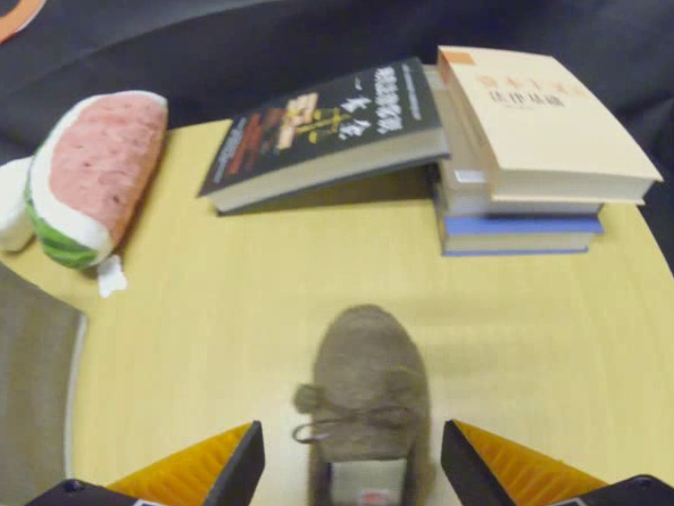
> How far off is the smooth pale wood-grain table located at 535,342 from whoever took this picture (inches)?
Depth: 10.9 inches.
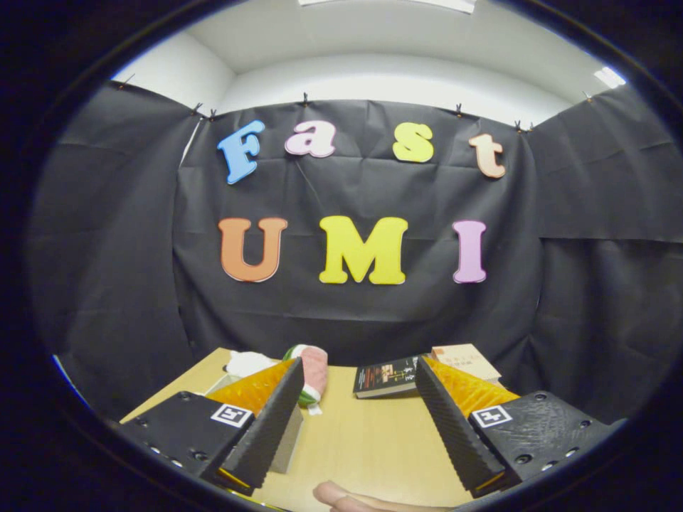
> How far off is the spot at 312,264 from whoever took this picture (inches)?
Depth: 36.7 inches.
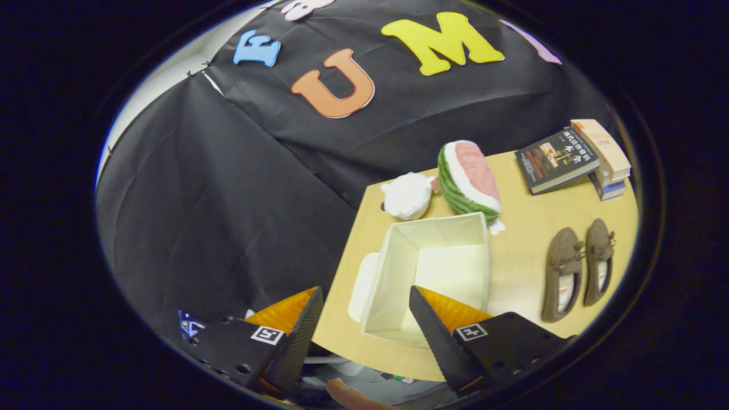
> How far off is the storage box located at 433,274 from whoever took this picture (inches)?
Depth: 16.3 inches.
